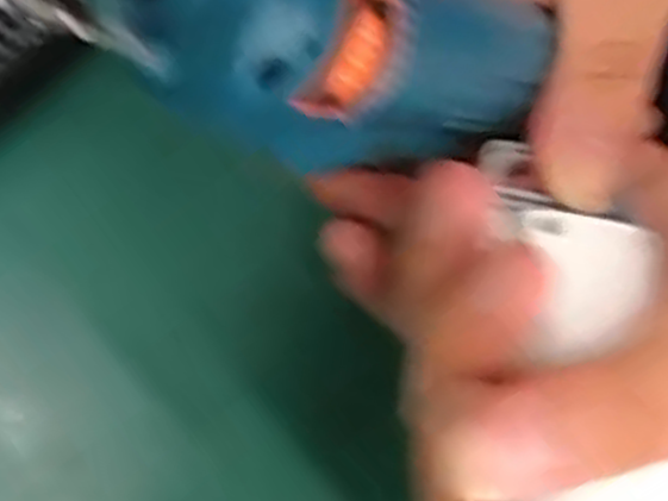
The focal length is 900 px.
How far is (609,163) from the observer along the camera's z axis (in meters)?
0.21

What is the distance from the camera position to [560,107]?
20.6 cm

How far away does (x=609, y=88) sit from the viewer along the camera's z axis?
0.21 m

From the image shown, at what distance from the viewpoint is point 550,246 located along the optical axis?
196mm

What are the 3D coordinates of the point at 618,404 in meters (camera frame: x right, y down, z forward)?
(0.046, 0.026, 0.165)

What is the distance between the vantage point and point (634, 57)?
0.21 m

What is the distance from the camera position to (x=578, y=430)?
162mm

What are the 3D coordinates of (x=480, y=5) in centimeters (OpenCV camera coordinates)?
(3.1, -5.5, 21.5)

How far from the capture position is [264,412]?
0.28m

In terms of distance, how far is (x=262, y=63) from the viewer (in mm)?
128

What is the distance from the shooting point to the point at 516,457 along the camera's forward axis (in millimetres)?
161

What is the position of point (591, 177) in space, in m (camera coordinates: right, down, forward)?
(0.052, -0.015, 0.206)
